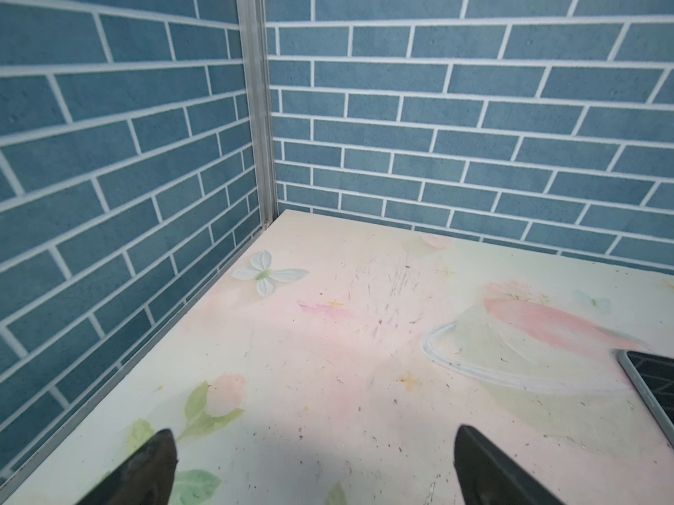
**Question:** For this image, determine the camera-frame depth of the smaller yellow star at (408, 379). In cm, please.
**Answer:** Looks like 30.4 cm.

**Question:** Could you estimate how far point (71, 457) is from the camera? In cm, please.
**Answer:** Maybe 21.4 cm.

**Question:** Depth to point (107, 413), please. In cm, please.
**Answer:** Looks like 24.6 cm.

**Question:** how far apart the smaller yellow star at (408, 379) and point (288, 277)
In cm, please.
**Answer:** ~22.2 cm

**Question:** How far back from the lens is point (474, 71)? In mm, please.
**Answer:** 453 mm or so.

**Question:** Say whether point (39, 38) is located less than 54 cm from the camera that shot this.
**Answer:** Yes.

